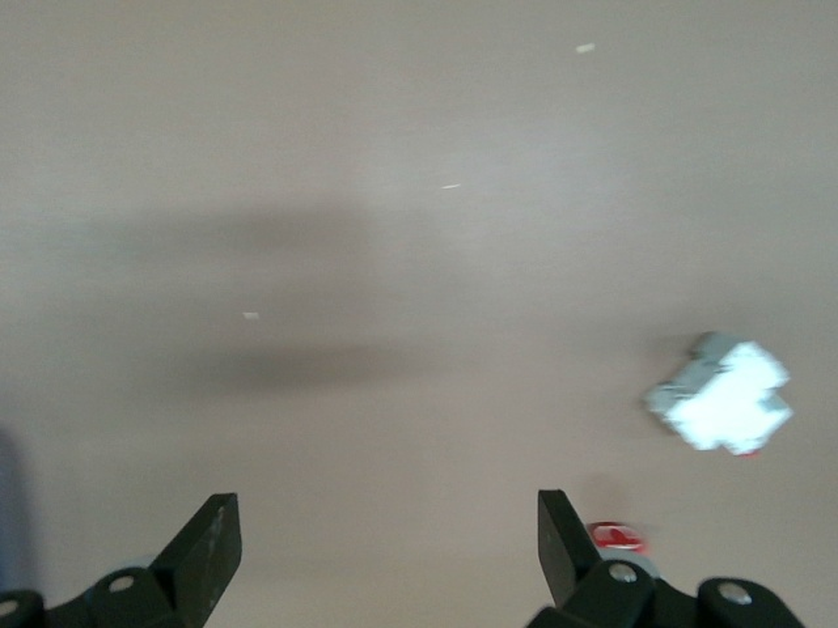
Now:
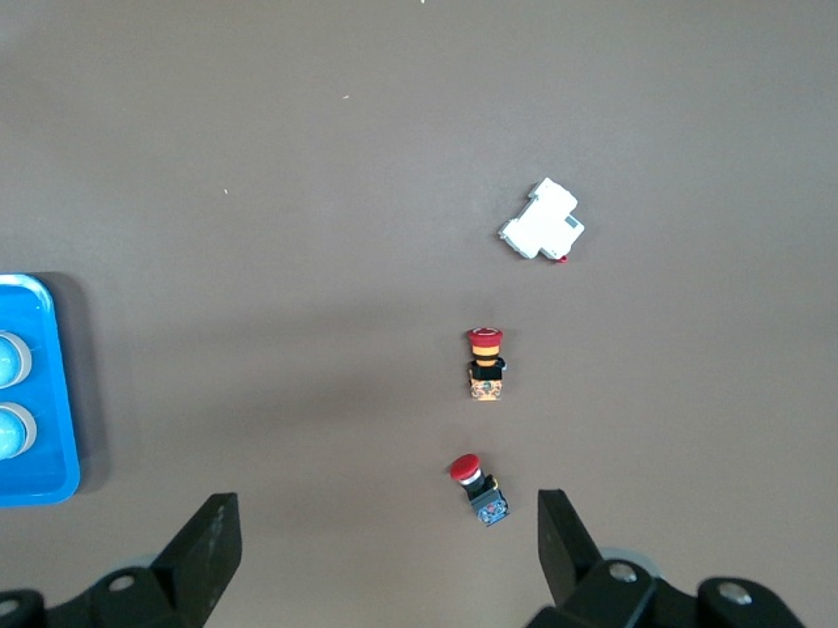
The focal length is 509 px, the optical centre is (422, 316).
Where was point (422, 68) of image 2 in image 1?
[569, 153]
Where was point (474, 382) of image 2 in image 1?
hidden
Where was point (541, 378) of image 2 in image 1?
hidden
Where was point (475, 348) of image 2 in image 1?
hidden
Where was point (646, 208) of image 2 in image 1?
out of view
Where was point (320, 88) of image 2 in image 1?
[409, 169]
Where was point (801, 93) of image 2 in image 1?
out of view
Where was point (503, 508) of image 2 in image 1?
out of view
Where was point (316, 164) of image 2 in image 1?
[392, 284]
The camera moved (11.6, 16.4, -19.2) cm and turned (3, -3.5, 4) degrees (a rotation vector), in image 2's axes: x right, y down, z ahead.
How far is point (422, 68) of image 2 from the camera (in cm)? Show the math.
In image 1: (569, 153)
Lens distortion: small
Without the rotation = (569, 153) rotated by (-3, 3.5, -4) degrees = (590, 168)
Shift in x = 590 - 422 = 168 px
Pixels from centre = 590 - 422 = 168 px
Depth = (focal length * move right - pixels from centre * move ahead) / shift = (509 * 11.6 - 168 * (-19.2)) / 168 = (5904.4 - (-3225.6)) / 168 = 9130 / 168 = 54.3 cm
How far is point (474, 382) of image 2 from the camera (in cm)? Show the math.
In image 1: hidden, so can't triangulate
Estimated depth ~ 56.4 cm
